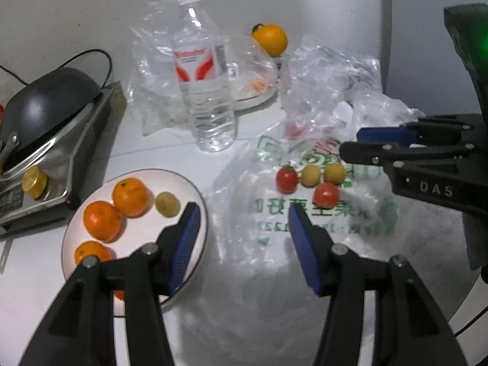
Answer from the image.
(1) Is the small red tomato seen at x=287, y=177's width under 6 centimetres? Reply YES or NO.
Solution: YES.
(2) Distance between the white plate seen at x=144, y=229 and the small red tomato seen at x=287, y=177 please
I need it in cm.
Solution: About 16.5 centimetres.
